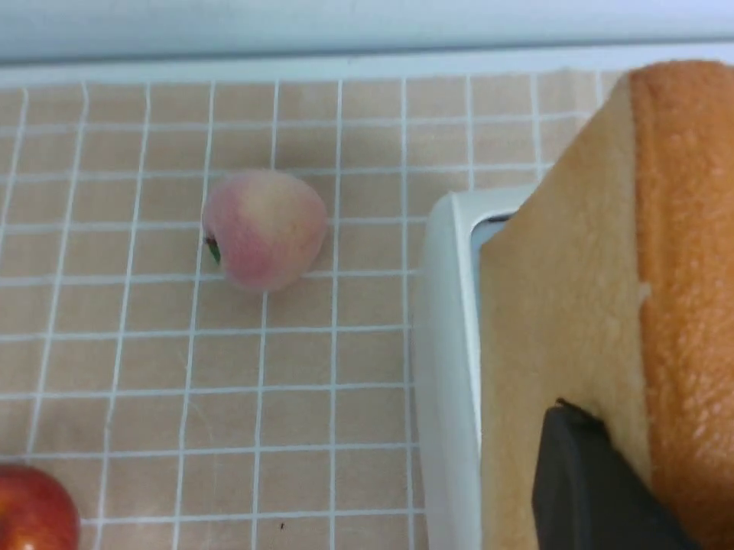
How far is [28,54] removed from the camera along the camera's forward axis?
0.57 meters

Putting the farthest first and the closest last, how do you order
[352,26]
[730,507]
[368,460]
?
1. [352,26]
2. [368,460]
3. [730,507]

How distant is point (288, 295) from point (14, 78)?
11.83 inches

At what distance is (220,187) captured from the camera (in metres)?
0.45

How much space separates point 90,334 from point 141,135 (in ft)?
0.55

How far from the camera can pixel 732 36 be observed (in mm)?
560

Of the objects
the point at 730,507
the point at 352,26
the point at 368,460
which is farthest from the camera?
the point at 352,26

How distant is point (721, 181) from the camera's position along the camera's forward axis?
86 mm

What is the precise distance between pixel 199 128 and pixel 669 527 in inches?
20.61

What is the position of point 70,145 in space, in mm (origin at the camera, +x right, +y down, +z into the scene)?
(-233, -102, 542)

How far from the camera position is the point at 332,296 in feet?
1.63

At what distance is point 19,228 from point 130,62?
0.17 metres

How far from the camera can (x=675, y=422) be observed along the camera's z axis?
3.30 inches

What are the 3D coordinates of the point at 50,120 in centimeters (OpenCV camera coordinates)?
(-25.4, -12.4, 55.1)

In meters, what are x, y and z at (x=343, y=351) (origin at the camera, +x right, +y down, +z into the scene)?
(-0.016, 0.053, 0.482)

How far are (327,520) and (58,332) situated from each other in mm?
227

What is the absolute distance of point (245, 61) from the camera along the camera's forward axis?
57.4cm

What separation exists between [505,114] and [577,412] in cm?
49.0

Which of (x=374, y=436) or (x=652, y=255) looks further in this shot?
(x=374, y=436)

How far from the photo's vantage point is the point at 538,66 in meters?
0.57

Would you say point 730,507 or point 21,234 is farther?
point 21,234

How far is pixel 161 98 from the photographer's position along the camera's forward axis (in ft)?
1.85
